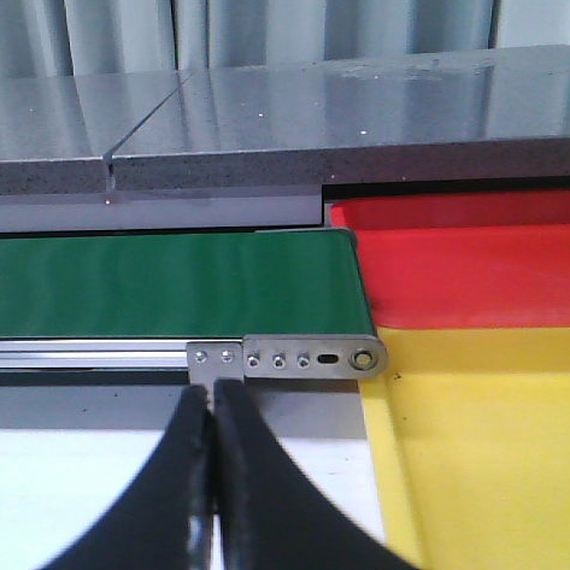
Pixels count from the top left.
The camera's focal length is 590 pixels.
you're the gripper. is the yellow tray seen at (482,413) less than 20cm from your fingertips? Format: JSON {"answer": false}
